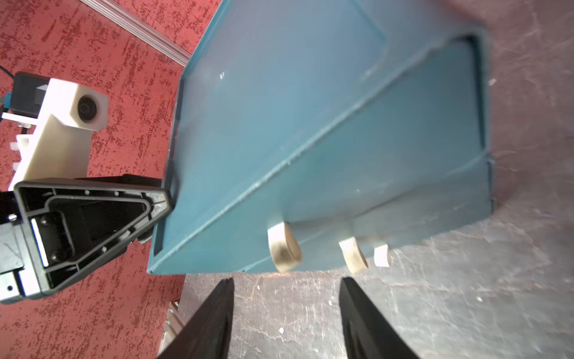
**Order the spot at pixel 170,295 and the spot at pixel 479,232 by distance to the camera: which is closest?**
The spot at pixel 479,232

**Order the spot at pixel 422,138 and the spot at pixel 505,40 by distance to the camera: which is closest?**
The spot at pixel 422,138

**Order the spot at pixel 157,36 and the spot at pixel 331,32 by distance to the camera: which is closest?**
The spot at pixel 331,32

